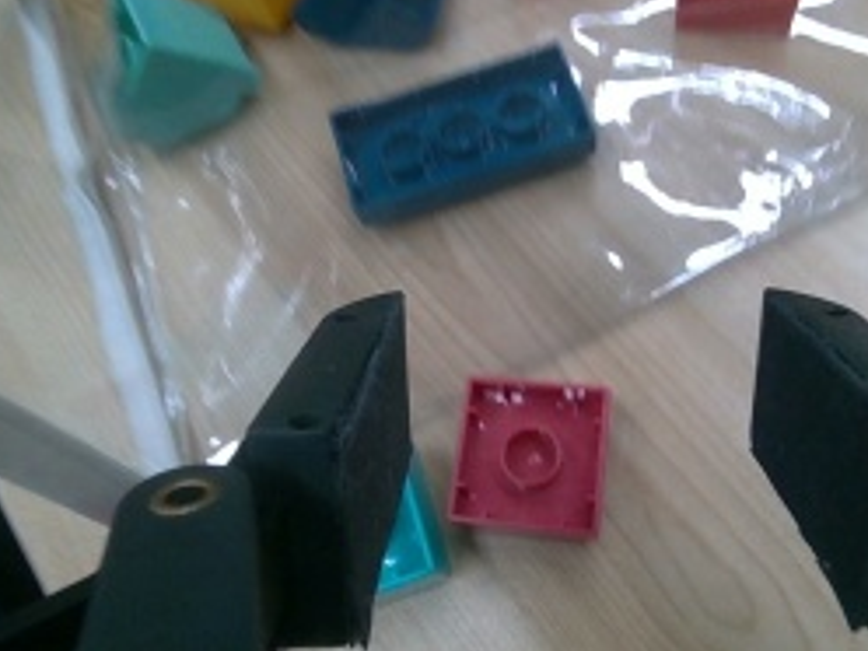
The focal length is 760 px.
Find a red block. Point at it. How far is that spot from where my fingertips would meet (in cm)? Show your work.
Where the fingertips would meet: pixel (580, 338), depth ≈ 11.2 cm
Red block: pixel (533, 428), depth ≈ 16.2 cm
Forward = object depth − fingertip depth = 16.2 − 11.2 = 5.0 cm
Right of the fingertips ≈ -0.6 cm
Down from the fingertips ≈ 2.2 cm
Distance = √(forward² + right² + down²) = √(5.0² + (-0.6)² + 2.2²) = 5.5 cm
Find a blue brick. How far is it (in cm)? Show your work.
Location: (435, 145)
Opposite edges: (343, 173), (584, 99)
Size in the image = √((584 − 343)² + (173 − 99)²) = 252 px
Actual size ≈ 6.4 cm
Distance = focal length × actual size ÷ size in the image = 760 × 6.4 ÷ 252 = 19.3 cm
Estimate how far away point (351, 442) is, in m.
0.074
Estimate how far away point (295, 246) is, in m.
0.201
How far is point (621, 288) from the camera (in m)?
0.186
